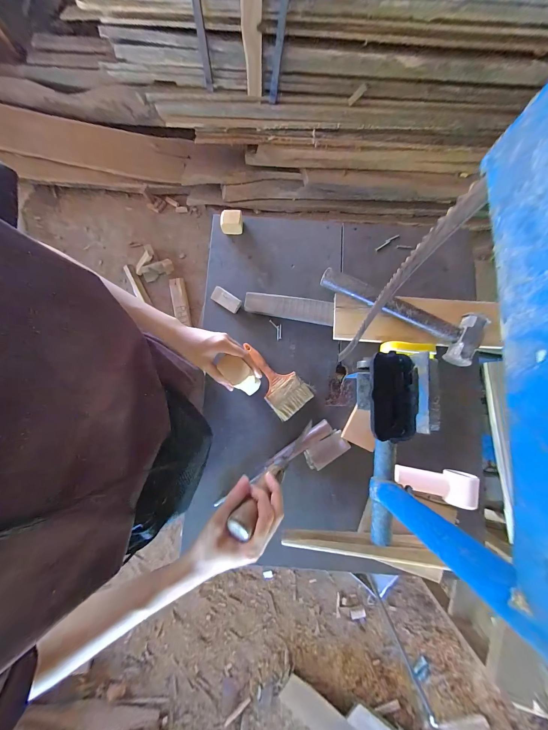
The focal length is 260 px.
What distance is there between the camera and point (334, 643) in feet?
4.115

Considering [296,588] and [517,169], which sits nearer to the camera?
[517,169]

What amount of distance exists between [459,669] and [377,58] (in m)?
2.643

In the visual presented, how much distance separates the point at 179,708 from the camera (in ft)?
3.906

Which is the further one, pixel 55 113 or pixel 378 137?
pixel 55 113

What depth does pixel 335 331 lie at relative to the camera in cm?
58.7

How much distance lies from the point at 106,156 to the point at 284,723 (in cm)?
290.7

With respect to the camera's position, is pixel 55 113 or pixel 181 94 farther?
pixel 55 113

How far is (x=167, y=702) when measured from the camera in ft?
3.888

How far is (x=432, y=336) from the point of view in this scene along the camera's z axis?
22.21 inches

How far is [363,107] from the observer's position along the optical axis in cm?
109.6

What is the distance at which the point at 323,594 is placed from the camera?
1268 mm

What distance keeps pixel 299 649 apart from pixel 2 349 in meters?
1.723

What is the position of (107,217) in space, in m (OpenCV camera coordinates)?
(-0.939, -0.831, 1.472)

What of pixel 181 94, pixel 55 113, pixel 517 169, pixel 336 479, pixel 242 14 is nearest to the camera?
pixel 517 169

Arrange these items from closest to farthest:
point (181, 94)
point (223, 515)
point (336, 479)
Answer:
point (223, 515) → point (336, 479) → point (181, 94)

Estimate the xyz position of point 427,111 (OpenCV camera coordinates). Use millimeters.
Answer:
(621, -1028, 1058)

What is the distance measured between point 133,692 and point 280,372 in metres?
1.697

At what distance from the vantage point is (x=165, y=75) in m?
1.153

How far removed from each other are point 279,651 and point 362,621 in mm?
414

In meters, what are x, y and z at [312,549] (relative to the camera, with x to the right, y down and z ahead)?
(0.077, 0.364, 0.515)

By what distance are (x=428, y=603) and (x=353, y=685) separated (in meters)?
0.515

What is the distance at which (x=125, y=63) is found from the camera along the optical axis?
1.139 m
